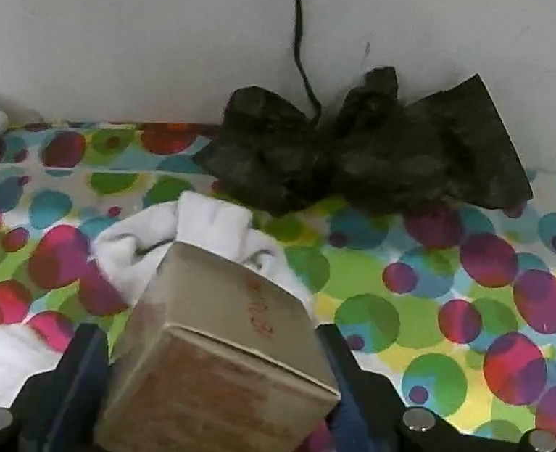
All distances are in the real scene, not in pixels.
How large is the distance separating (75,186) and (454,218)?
17.9 centimetres

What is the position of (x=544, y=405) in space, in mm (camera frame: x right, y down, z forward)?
(100, 64, 132)

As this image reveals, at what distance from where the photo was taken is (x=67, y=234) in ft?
0.600

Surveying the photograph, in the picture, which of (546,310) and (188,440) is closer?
(188,440)

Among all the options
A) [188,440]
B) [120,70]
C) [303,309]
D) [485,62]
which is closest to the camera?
[188,440]

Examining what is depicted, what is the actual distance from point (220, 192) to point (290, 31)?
0.255 feet

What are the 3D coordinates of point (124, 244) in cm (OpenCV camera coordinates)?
(-5.1, 0.7, 14.2)

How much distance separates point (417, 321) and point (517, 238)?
0.219 feet

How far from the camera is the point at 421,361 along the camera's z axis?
0.483ft

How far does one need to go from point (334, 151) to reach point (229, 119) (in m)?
0.047

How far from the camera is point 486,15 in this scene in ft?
0.513

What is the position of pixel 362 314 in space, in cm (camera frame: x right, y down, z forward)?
(3.2, 3.2, 16.0)

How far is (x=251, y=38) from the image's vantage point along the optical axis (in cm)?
18.3

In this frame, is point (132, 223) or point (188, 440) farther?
point (132, 223)

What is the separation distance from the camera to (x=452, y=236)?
0.181 meters

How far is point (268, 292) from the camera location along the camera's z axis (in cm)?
11.4

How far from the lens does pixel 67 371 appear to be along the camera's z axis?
0.085 meters

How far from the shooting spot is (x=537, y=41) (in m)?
0.159

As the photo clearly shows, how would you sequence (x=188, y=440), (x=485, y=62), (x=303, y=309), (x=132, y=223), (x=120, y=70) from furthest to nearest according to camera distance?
(x=120, y=70), (x=485, y=62), (x=132, y=223), (x=303, y=309), (x=188, y=440)

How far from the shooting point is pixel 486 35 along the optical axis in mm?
163

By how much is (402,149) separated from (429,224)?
0.118 ft

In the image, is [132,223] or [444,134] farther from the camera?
[444,134]

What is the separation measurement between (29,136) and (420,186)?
213mm
